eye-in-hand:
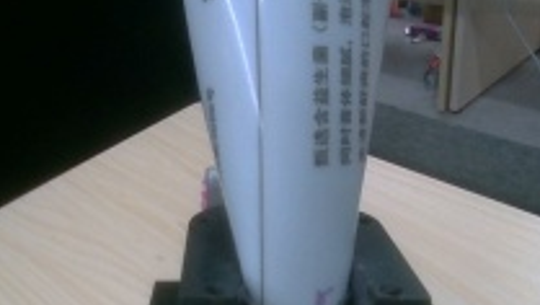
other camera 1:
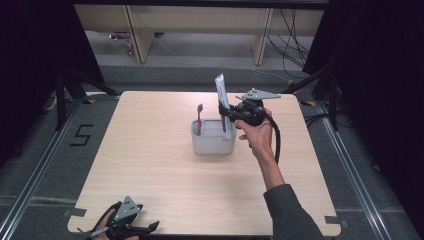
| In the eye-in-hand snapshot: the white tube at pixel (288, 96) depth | 7.0 centimetres. |
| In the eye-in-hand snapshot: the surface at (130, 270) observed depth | 42.4 centimetres. |
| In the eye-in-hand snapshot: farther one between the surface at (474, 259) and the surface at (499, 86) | The surface at (499, 86). |
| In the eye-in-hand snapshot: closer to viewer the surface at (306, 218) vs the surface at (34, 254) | The surface at (306, 218). |
